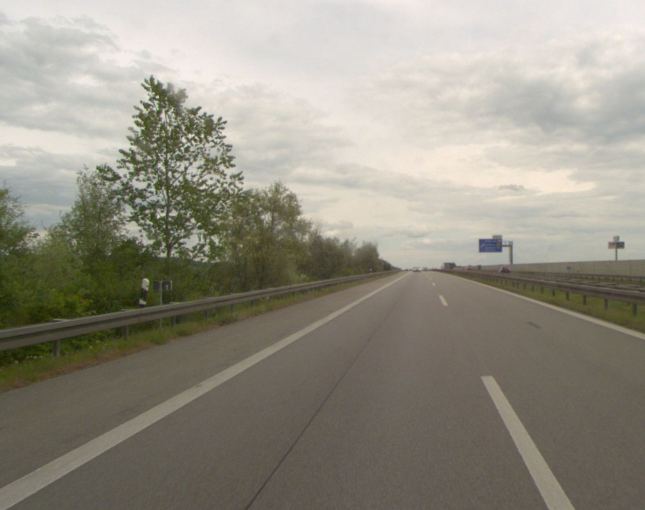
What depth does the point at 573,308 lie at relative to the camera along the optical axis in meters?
14.3

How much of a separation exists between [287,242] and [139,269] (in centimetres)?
920

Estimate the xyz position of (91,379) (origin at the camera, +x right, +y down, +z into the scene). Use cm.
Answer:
(-350, 196, 848)

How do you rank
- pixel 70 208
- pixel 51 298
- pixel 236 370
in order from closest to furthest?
1. pixel 236 370
2. pixel 51 298
3. pixel 70 208

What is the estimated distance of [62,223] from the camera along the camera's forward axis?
22.3 meters

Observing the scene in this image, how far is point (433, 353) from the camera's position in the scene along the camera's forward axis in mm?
8837

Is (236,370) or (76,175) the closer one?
(236,370)

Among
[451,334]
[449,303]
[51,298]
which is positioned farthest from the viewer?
[449,303]

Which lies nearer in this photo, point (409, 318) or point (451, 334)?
point (451, 334)

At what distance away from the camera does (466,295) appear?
22.9m

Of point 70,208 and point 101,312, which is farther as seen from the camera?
point 70,208

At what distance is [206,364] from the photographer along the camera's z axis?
9131mm

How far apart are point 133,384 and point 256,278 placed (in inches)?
880

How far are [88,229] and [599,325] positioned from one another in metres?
19.7

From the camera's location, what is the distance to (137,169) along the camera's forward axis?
20.5 metres

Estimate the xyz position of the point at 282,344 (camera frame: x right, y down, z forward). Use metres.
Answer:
(-0.77, 1.95, 10.96)

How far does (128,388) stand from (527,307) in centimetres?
1281

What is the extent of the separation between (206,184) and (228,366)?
13260 millimetres

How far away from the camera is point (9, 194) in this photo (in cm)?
1563

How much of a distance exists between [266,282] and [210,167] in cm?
1015

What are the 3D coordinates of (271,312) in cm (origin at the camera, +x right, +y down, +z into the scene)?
(-165, 208, 1841)

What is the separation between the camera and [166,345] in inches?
448

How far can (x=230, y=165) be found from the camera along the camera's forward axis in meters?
23.3
